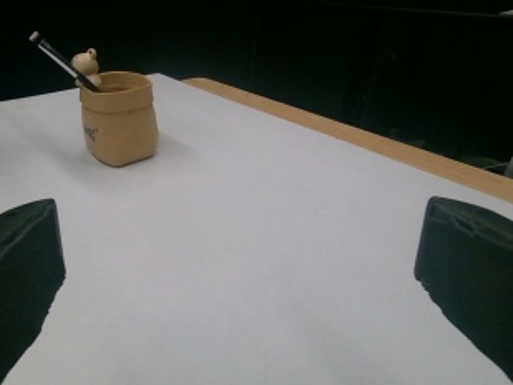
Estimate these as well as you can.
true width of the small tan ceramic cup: 0.070m
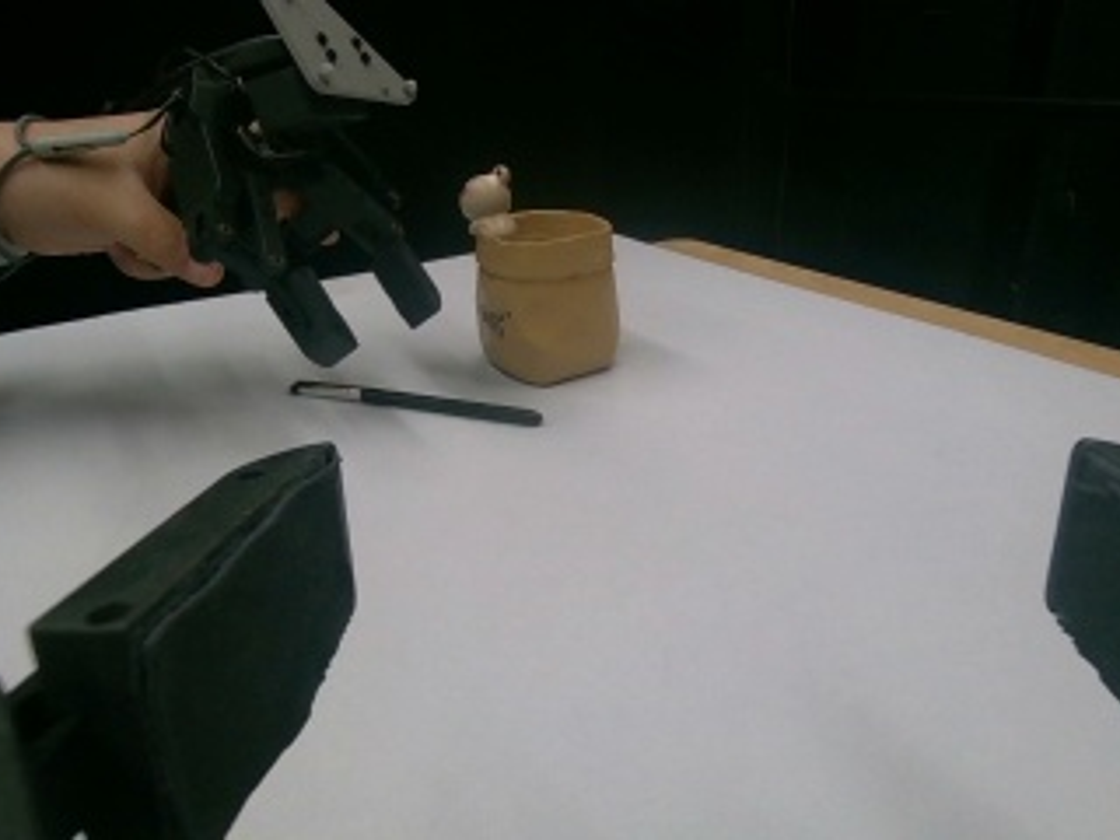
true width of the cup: 0.072m
